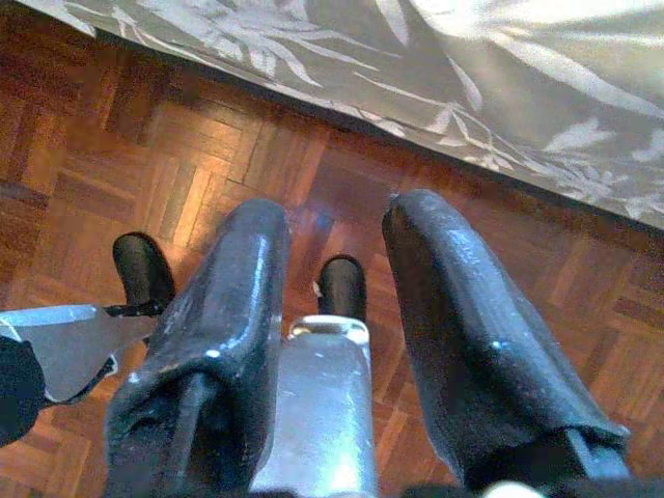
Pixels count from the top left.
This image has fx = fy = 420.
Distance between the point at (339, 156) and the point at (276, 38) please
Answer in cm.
Around 30.2 cm.
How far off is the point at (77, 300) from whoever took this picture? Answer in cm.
Its depth is about 70.9 cm.
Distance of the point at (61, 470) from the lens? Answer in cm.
Looks like 75.1 cm.
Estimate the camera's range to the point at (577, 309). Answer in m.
About 0.678 m.
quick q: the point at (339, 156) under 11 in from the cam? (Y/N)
N.
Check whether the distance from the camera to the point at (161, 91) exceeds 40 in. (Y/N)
N.
